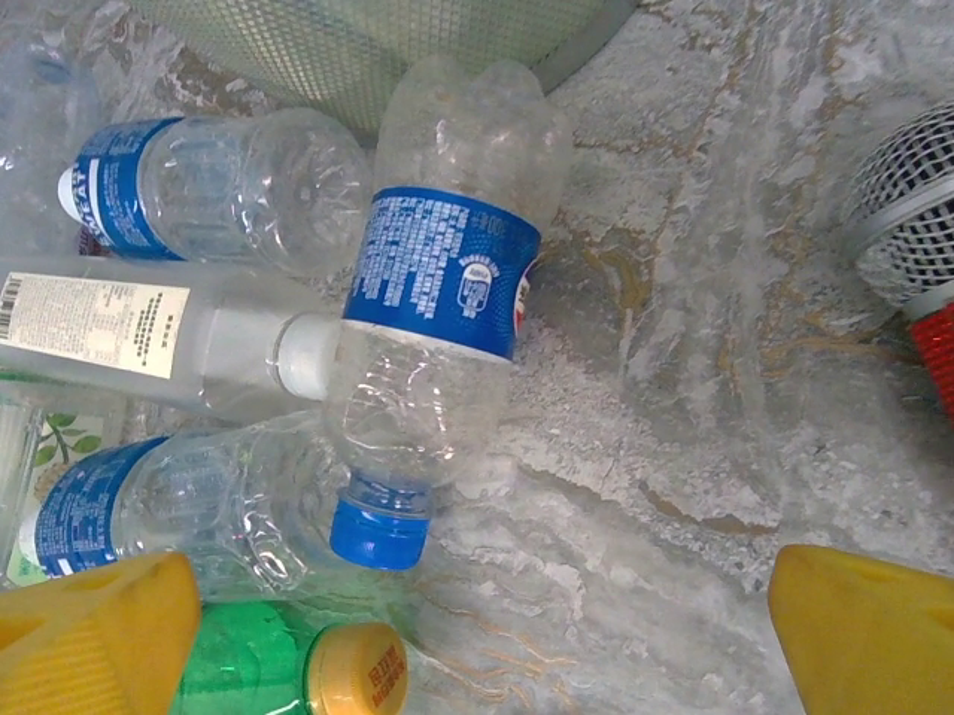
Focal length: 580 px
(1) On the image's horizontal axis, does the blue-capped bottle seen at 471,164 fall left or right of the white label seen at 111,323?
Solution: right
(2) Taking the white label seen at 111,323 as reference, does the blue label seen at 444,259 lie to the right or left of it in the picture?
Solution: right
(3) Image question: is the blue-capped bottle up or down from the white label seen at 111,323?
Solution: up
